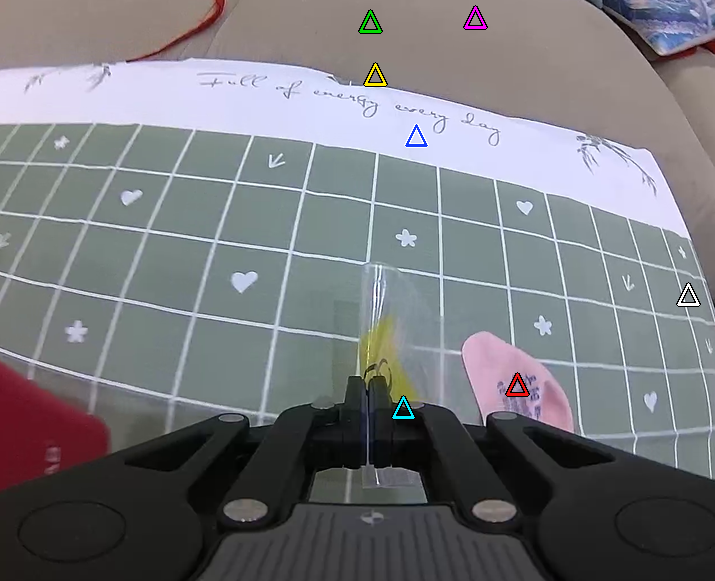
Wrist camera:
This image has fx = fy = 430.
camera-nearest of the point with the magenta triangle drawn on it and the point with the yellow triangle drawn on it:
the point with the yellow triangle drawn on it
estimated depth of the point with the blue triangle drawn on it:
12.5 in
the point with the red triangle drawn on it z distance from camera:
8.5 in
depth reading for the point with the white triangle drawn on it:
11.5 in
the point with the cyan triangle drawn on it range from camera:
4.2 in
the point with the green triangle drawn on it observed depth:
15.7 in
